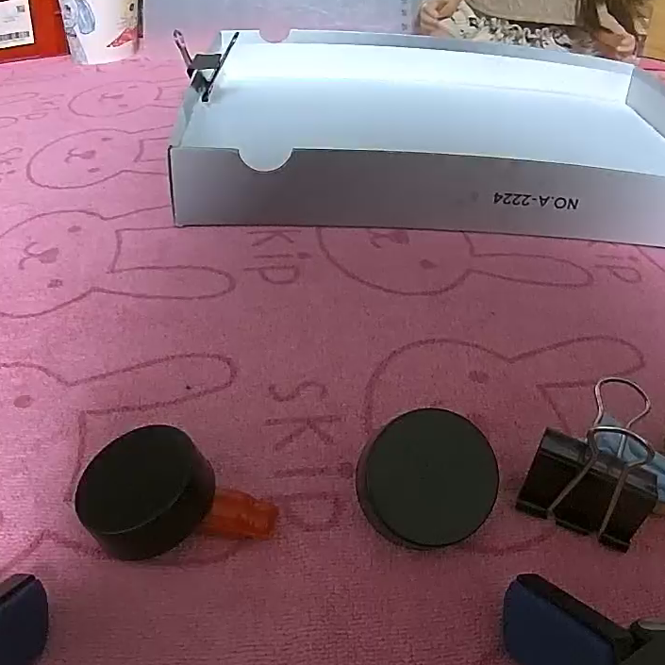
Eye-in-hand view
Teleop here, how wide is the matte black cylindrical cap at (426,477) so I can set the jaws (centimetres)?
About 3.4 centimetres, judging by the image.
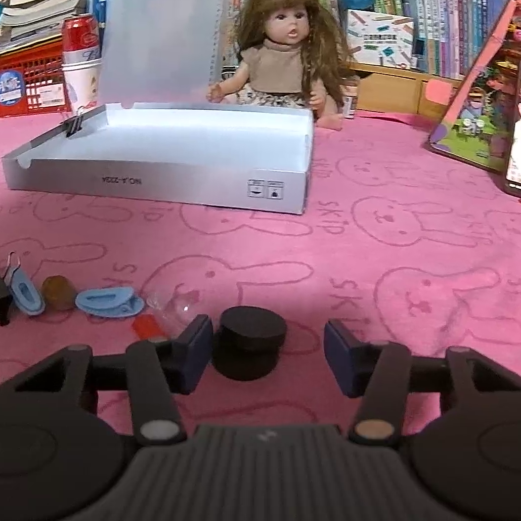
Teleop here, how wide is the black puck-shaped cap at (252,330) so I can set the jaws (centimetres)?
About 3.0 centimetres, judging by the image.
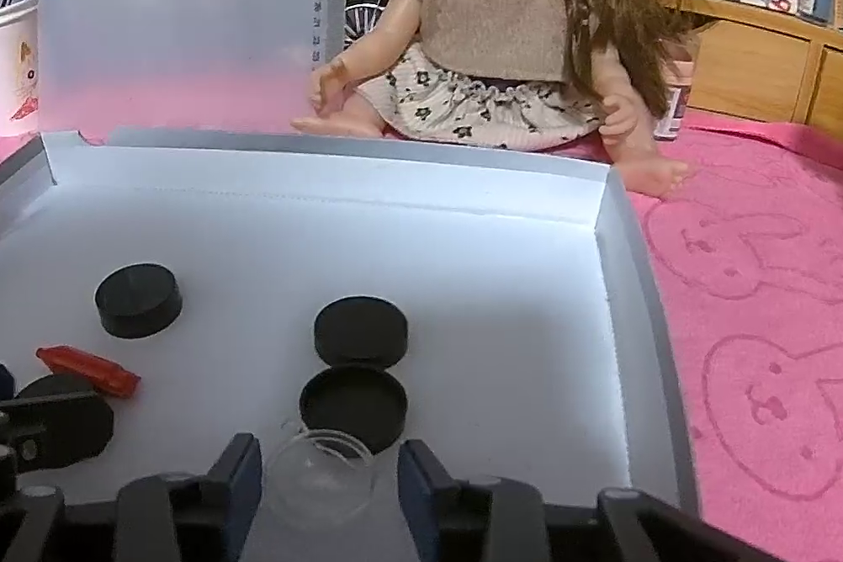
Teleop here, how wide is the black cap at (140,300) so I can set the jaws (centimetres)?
About 3.2 centimetres, judging by the image.
